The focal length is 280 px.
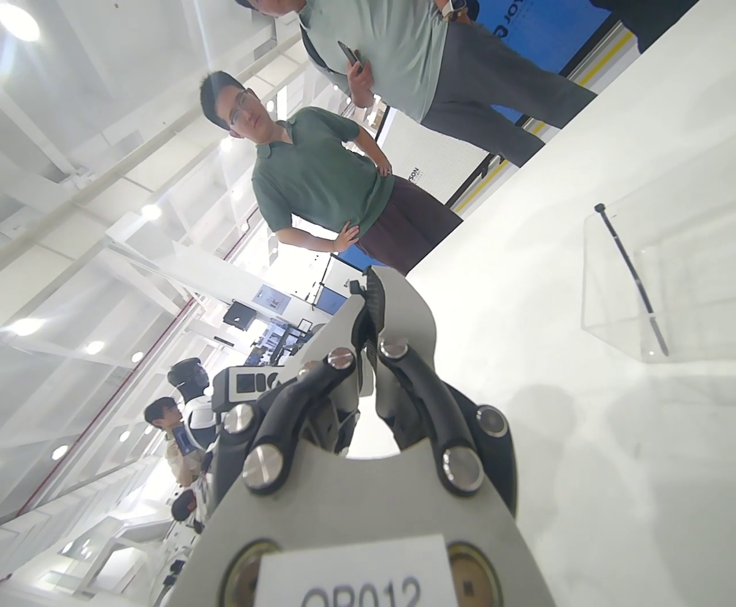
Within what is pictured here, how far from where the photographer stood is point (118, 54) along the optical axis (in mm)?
2317

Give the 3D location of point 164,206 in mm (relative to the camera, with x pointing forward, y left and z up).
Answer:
(3243, 2631, 1060)

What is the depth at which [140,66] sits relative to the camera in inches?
99.03

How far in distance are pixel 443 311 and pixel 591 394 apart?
10.63 inches

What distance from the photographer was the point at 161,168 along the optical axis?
9.879ft

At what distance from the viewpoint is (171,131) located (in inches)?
120.99

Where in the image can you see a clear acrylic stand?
(690, 300)

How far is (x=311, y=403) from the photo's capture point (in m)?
0.074

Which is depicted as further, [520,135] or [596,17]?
[596,17]

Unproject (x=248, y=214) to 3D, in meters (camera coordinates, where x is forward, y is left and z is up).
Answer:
(4.566, 2.170, 1.342)

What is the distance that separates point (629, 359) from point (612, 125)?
255mm

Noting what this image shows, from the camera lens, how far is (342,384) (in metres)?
0.081

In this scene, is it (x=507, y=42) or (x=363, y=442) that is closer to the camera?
(x=363, y=442)

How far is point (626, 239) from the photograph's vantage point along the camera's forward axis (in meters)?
0.196

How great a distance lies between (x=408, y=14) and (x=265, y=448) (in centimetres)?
111.4

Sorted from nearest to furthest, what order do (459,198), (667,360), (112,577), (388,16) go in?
1. (667,360)
2. (388,16)
3. (459,198)
4. (112,577)

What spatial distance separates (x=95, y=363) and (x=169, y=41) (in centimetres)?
403.5

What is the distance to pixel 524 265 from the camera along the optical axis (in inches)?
11.63
